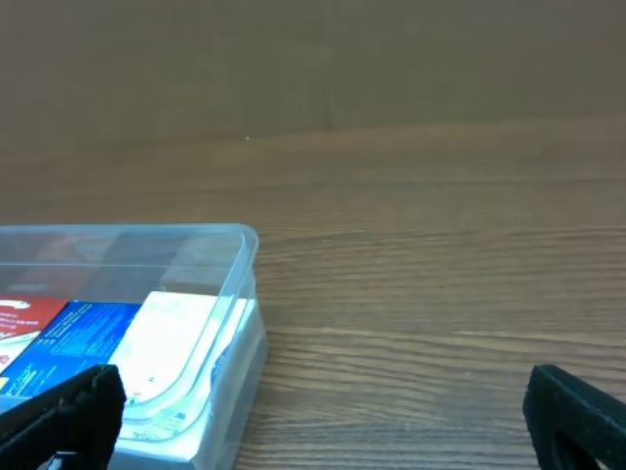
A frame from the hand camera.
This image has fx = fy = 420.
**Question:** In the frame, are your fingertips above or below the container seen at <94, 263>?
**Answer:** Below

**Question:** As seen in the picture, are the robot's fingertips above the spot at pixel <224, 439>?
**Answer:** Yes

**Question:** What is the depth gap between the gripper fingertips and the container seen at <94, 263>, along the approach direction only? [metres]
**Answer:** Approximately 0.200 metres

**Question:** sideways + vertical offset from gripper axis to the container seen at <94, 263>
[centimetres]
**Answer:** 16.6 centimetres to the left, 7.8 centimetres down

